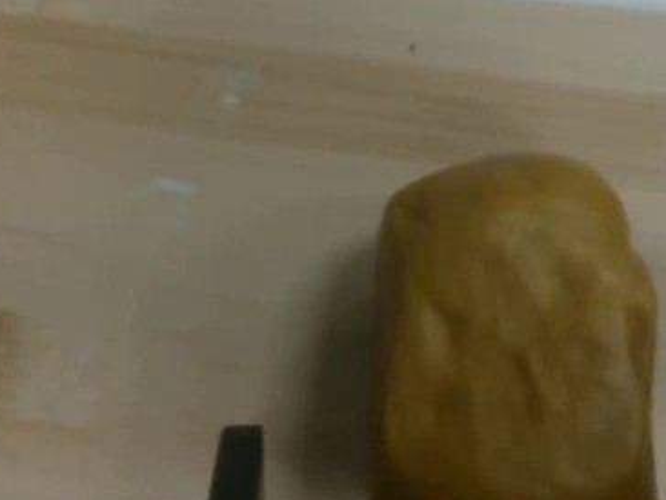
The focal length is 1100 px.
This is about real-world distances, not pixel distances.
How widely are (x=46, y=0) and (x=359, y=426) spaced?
0.130 metres

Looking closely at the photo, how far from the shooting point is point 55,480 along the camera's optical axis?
0.804ft

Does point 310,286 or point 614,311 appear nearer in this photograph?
point 614,311

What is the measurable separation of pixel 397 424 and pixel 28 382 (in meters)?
0.098

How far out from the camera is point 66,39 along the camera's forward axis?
27.2 cm

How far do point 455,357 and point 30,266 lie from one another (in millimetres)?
114

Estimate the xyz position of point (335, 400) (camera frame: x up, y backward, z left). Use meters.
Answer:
(-0.034, -0.249, -0.001)

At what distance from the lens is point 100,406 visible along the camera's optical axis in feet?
0.818

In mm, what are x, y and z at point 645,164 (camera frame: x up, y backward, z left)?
(20, -262, -74)

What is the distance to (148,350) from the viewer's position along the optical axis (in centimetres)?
25.3

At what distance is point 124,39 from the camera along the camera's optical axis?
272mm

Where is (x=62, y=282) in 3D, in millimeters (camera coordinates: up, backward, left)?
(-8, -256, 63)

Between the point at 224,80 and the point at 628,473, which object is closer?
the point at 628,473

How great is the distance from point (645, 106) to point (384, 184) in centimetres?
6.5

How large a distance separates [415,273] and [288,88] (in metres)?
0.086

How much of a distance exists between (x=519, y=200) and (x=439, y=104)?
0.073 m

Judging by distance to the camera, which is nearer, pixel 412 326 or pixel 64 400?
pixel 412 326

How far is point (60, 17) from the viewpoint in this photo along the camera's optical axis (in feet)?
0.896

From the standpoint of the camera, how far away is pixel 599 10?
0.273m

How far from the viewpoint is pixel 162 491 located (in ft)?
0.801

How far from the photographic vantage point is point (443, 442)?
19.2cm
